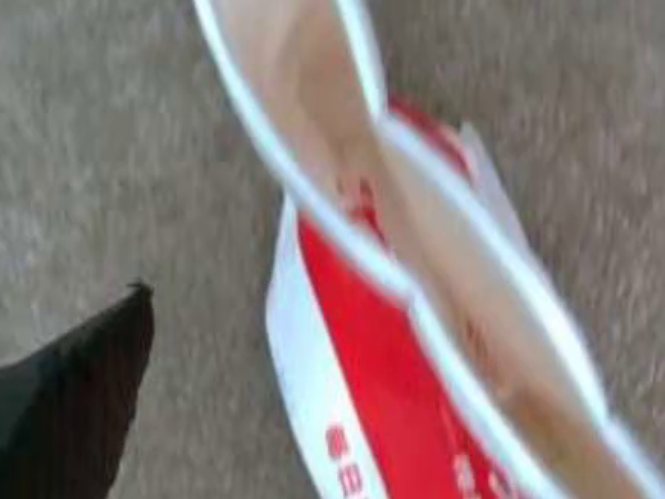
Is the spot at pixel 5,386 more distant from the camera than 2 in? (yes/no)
Yes.
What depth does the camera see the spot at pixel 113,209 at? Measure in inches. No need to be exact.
Around 9 in.
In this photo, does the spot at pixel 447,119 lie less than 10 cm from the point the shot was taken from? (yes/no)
No.
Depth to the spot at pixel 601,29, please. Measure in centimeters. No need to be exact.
Around 23 cm.
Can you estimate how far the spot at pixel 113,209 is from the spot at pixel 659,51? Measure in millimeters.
Around 172 mm.
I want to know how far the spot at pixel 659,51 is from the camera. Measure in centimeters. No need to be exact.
Around 23 cm.
